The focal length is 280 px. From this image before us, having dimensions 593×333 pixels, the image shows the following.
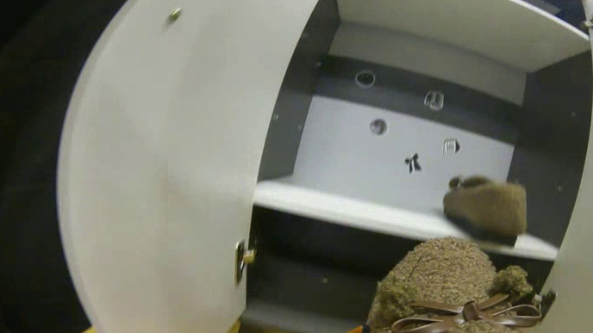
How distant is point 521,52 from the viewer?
0.396 meters

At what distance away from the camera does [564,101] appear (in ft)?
1.030

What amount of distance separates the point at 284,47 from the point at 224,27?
14.4 cm

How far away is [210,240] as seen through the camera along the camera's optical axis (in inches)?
10.03

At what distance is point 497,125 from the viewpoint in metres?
0.490

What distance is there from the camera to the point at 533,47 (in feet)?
1.158

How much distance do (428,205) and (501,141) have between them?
24.2cm

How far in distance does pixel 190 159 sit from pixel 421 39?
0.581 metres

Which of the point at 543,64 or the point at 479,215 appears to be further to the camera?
the point at 543,64

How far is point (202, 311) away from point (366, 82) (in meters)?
0.563

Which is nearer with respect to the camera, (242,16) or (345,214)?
(242,16)

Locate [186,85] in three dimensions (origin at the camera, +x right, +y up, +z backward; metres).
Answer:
(-0.076, 0.061, -0.166)

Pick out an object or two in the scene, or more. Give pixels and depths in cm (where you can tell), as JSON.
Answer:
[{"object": "fuzzy brown shoe", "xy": [454, 305]}, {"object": "open shoe cabinet", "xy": [440, 12], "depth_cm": 40.3}, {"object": "shelf", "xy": [389, 213]}, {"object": "white cabinet doors", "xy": [183, 142], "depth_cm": 18.4}]

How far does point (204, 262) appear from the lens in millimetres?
246

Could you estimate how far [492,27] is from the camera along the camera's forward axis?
0.369 meters

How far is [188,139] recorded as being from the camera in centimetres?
19.0

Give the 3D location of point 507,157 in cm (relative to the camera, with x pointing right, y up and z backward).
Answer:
(46.3, 3.9, -48.7)

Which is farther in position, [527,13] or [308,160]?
[308,160]
